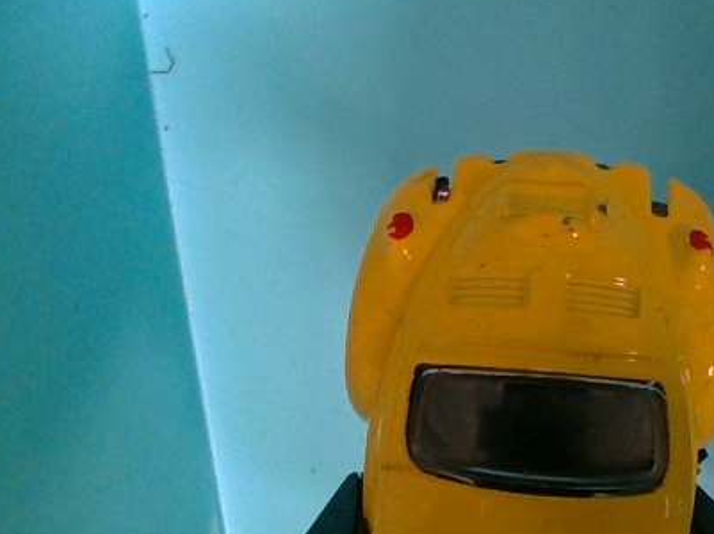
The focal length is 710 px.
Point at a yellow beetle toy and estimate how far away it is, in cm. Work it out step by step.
Pixel: (535, 426)
Endpoints: (367, 448), (702, 448)
Apparent span = 702 − 367 = 335 px
True span ≈ 3.7 cm
Depth = focal length × true span / apparent span = 710 × 3.7 / 335 = 7.8 cm
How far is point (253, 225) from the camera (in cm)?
18.2
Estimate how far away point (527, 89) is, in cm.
16.0
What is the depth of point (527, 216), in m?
0.079
